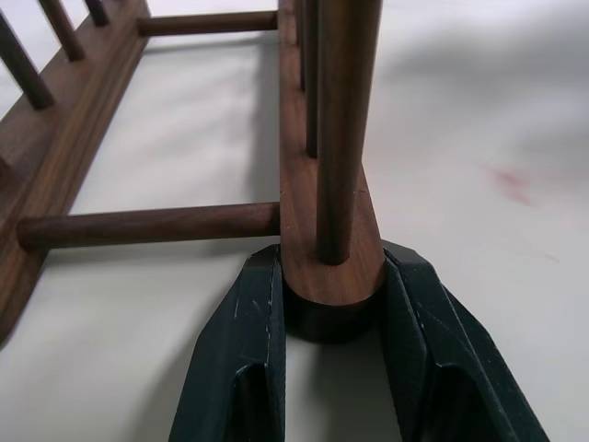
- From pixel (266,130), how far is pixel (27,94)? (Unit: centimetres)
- Around 9 centimetres.
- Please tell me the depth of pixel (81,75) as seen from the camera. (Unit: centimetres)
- Roughly 15 centimetres from the viewpoint.
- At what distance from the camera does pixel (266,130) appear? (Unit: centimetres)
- 16 centimetres.
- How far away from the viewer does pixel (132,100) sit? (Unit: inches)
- Looks like 7 inches.
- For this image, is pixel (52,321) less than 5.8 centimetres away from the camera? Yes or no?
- no
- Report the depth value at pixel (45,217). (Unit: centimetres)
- I'd say 10 centimetres.
